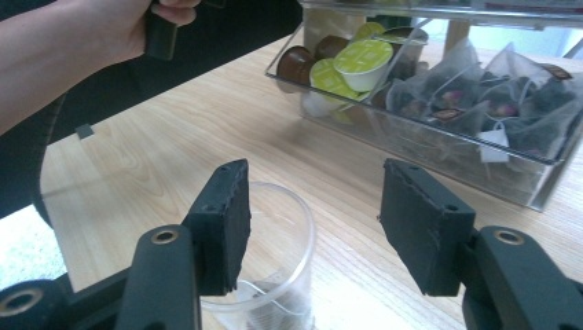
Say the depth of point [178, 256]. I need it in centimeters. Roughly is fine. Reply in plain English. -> Maybe 6cm.
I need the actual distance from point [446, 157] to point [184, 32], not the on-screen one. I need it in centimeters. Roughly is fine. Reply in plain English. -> Somewhere around 115cm.
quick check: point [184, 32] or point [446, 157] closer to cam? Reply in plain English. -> The nearer one is point [446, 157].
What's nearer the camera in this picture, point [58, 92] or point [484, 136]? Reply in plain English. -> Point [484, 136] is closer.
